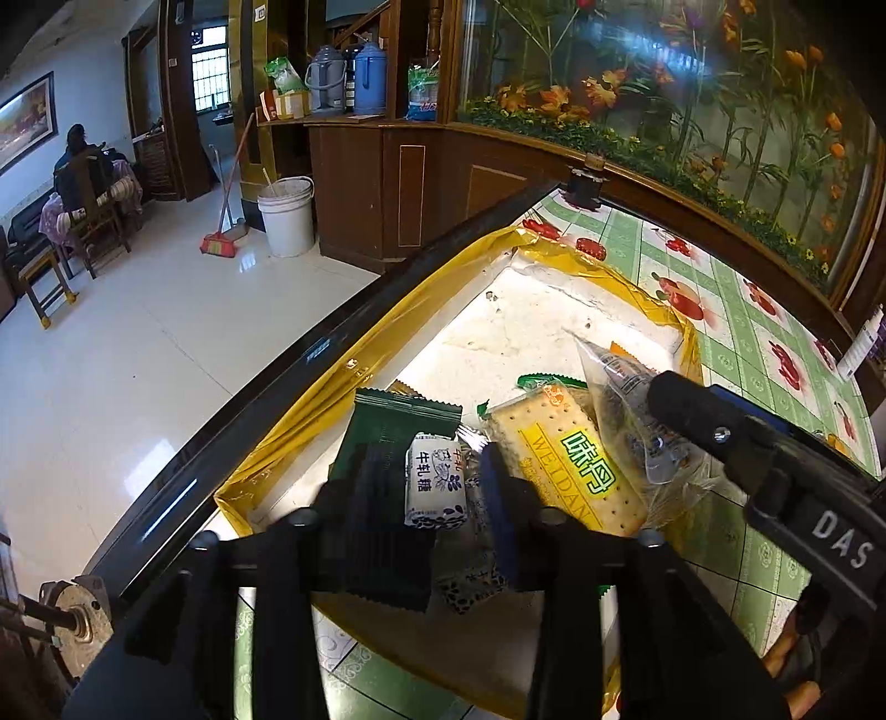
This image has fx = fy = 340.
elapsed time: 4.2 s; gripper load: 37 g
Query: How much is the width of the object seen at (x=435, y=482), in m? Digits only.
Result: 0.021
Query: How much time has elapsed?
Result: 4.2 s
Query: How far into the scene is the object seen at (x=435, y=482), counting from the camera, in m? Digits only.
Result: 0.118
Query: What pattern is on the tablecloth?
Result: Green and white checks with red fruit
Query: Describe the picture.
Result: A gripper reaches over a yellow-edged box of wrapped snacks on a table, in a tiled room with a person seated in the background.
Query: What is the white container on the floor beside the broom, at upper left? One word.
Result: Bucket
